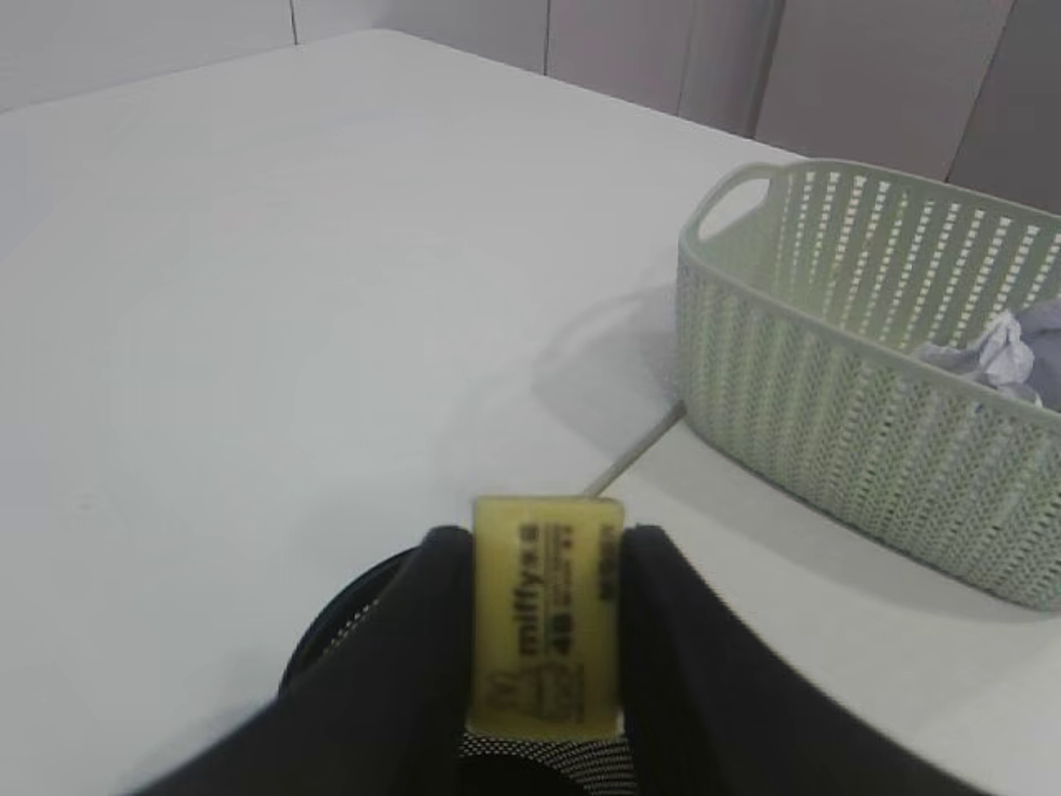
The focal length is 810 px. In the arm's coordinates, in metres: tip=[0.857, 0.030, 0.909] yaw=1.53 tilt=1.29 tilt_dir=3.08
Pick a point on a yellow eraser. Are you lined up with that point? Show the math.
Yellow eraser: at (547, 639)
Spot straight below the gripper: (547, 586)
Offset right in the picture ~ -0.001 m
Offset up in the picture ~ -0.011 m
Picture right, in the arm's axes = (cos(yaw), sin(yaw)) = (cos(1.53), sin(1.53)) = (0.041, 0.999)
Picture up, in the arm's axes = (-sin(yaw), cos(yaw)) = (-0.999, 0.041)
Move = offset right * picture right + offset up * picture up = -0.001 * (0.041, 0.999) + (-0.011) * (-0.999, 0.041) = (0.011, -0.001) m
Target = tip + move = (0.857, 0.030) + (0.011, -0.001) = (0.868, 0.029) m
Length of the move = sqrt(0.011**2 + (-0.001)**2) = 0.011 m
Lined up (within 0.02 m)? 0.011 < 0.02, so yes
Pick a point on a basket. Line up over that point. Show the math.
Basket: at (861, 400)
Spot straight below the gripper: (547, 586)
Offset right in the picture ~ 0.120 m
Offset up in the picture ~ 0.152 m
Picture right, in the arm's axes = (cos(yaw), sin(yaw)) = (cos(1.53), sin(1.53)) = (0.041, 0.999)
Picture up, in the arm's axes = (-sin(yaw), cos(yaw)) = (-0.999, 0.041)
Move = offset right * picture right + offset up * picture up = 0.120 * (0.041, 0.999) + 0.152 * (-0.999, 0.041) = (-0.147, 0.126) m
Target = tip + move = (0.857, 0.030) + (-0.147, 0.126) = (0.710, 0.156) m
Length of the move = sqrt((-0.147)**2 + 0.126**2) = 0.194 m
Lined up already (within 0.02 m)? 0.194 >= 0.02, so no
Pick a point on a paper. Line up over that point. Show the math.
Paper: at (1002, 354)
Spot straight below the gripper: (547, 586)
Offset right in the picture ~ 0.179 m
Offset up in the picture ~ 0.175 m
Picture right, in the arm's axes = (cos(yaw), sin(yaw)) = (cos(1.53), sin(1.53)) = (0.041, 0.999)
Picture up, in the arm's axes = (-sin(yaw), cos(yaw)) = (-0.999, 0.041)
Move = offset right * picture right + offset up * picture up = 0.179 * (0.041, 0.999) + 0.175 * (-0.999, 0.041) = (-0.167, 0.186) m
Target = tip + move = (0.857, 0.030) + (-0.167, 0.186) = (0.690, 0.216) m
Length of the move = sqrt((-0.167)**2 + 0.186**2) = 0.250 m
Lined up already (within 0.02 m)? 0.250 >= 0.02, so no
